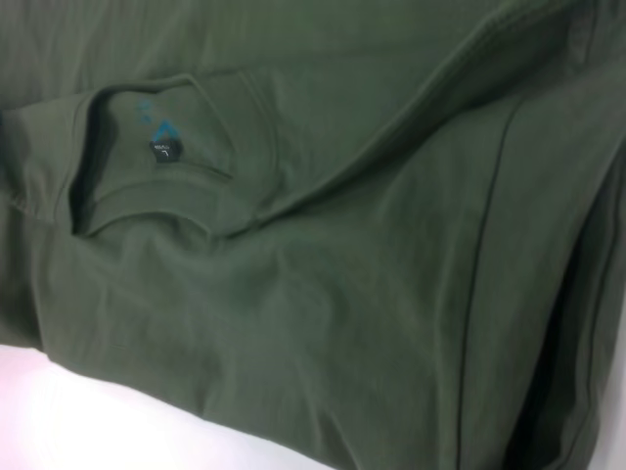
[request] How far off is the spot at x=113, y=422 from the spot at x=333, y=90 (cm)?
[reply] 22.9 cm.
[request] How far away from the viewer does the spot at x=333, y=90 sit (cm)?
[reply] 28.3 cm.
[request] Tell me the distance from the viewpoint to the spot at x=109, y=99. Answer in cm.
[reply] 38.5 cm.
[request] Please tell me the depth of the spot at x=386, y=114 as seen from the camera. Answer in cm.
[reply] 26.3 cm.
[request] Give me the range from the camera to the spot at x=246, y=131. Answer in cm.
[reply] 30.9 cm.
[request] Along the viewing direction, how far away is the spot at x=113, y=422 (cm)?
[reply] 35.0 cm.
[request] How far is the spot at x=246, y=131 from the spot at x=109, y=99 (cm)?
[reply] 12.8 cm.
